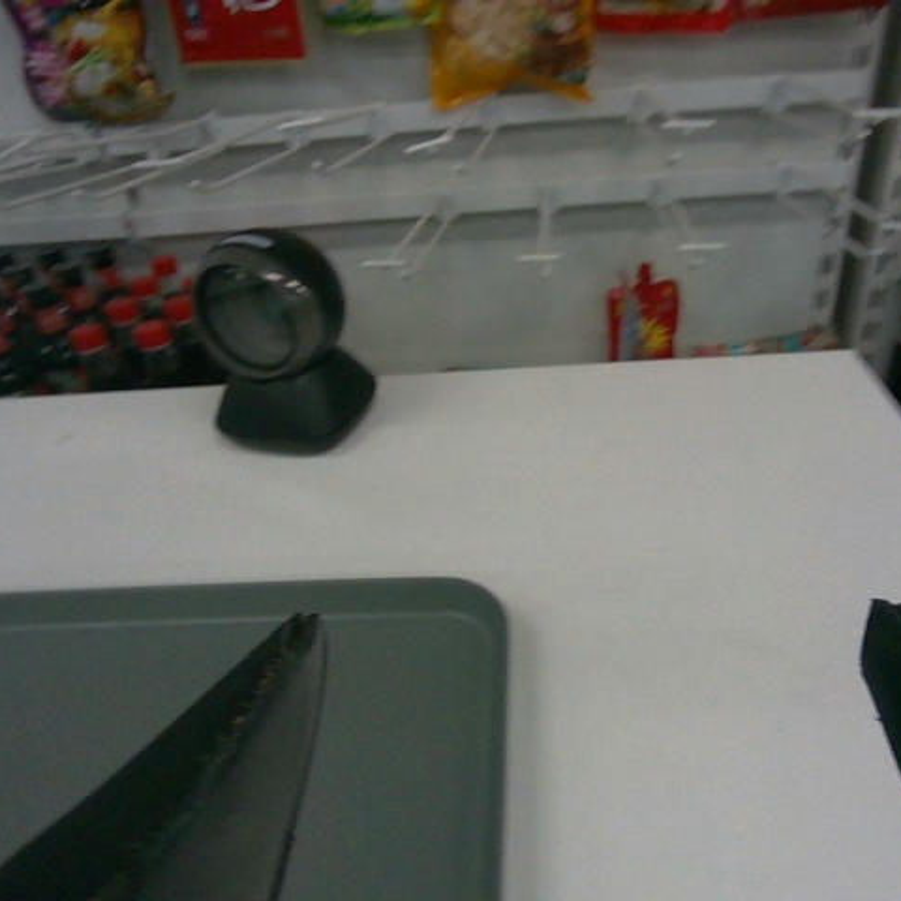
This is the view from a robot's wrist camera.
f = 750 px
[INFO] the tray located at x=100, y=657 lateral side: left
[INFO] fingertips to the tray located at x=100, y=657 along approach axis: 0.18 metres
